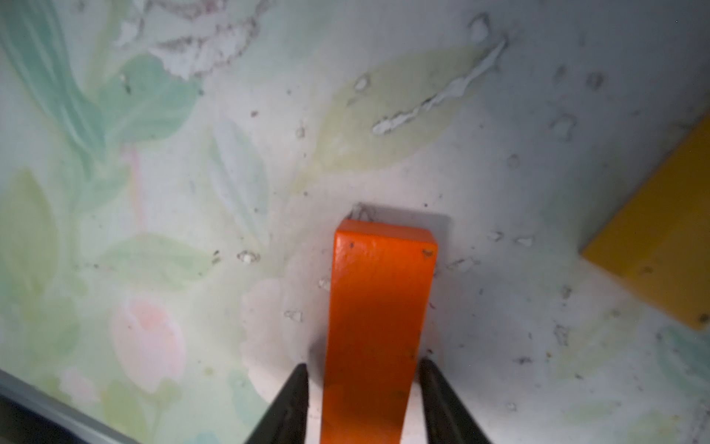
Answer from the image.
The orange block at pixel [378, 307] has a depth from the camera of 7 cm.
The real-world distance between the spot at pixel [576, 207] and the orange block at pixel [378, 307] is approximately 6 cm.
The spot at pixel [104, 367] sits 11 cm from the camera.
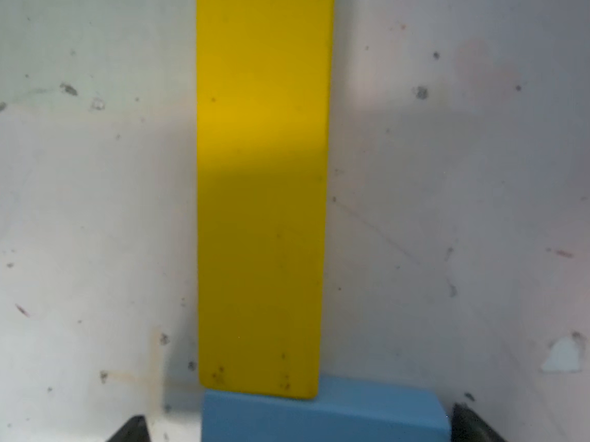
The spot at pixel [159, 53] has a depth from the camera of 9 cm.
The real-world distance between the spot at pixel [369, 174] and the spot at pixel [144, 94] is approximately 6 cm.
The spot at pixel [564, 268] sits 9 cm from the camera.
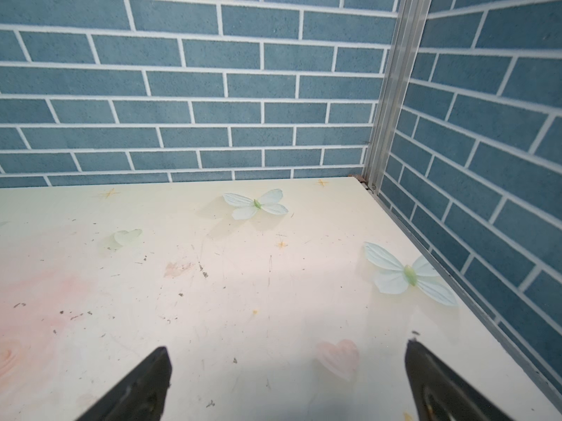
The blue brick-patterned wall at pixel [196, 109] has a depth from the camera of 41 cm.
The real-world distance between the blue brick-patterned wall at pixel [196, 109] and the bare floral-printed tabletop at pixel [233, 273] is approximately 29 cm.
The bare floral-printed tabletop at pixel [233, 273] sits 27 cm from the camera.
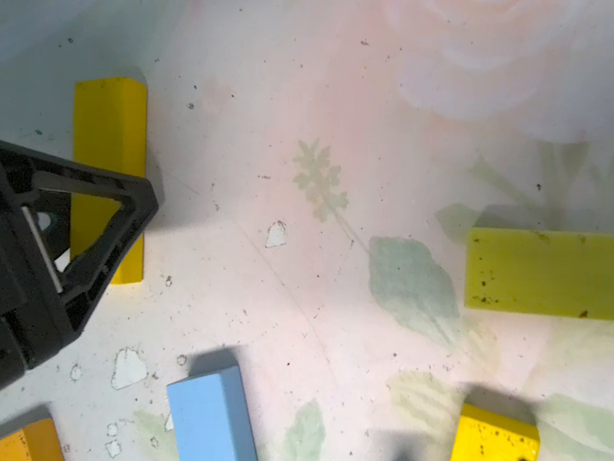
The spot at pixel [495, 90] has a depth from the camera of 17 cm.
The real-world distance between the spot at pixel [590, 102] and the spot at pixel [495, 90] is approximately 4 cm.
The spot at pixel [122, 20] sits 25 cm from the camera.
